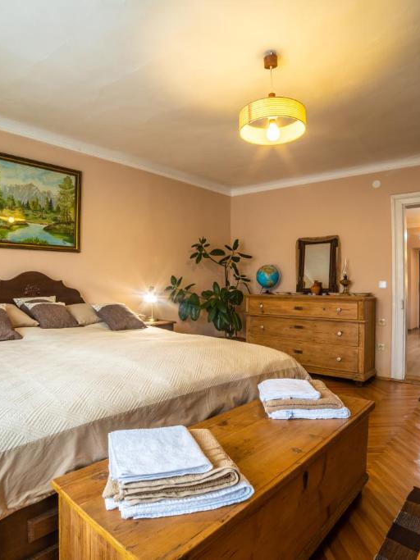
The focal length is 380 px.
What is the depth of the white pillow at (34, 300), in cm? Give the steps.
Opposite edges: (14, 303), (56, 298)
True span ≈ 35.9 cm
Apparent span = √((56 - 14)² + (303 - 298)²) = 42 px
Depth = focal length × true span / apparent span = 380 × 35.9 / 42 = 324.8 cm
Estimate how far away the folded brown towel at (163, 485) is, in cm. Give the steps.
Opposite edges: (102, 495), (230, 458)
True span ≈ 37.4 cm
Apparent span = √((230 - 102)² + (495 - 458)²) = 133 px
Depth = focal length × true span / apparent span = 380 × 37.4 / 133 = 106.9 cm
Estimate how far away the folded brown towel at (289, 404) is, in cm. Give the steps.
Opposite edges: (262, 404), (340, 398)
True span ≈ 36.3 cm
Apparent span = √((340 - 262)² + (404 - 398)²) = 78 px
Depth = focal length × true span / apparent span = 380 × 36.3 / 78 = 176.8 cm
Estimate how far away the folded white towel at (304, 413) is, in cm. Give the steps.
Opposite edges: (268, 416), (350, 412)
True span ≈ 37.7 cm
Apparent span = √((350 - 268)² + (416 - 412)²) = 82 px
Depth = focal length × true span / apparent span = 380 × 37.7 / 82 = 174.7 cm
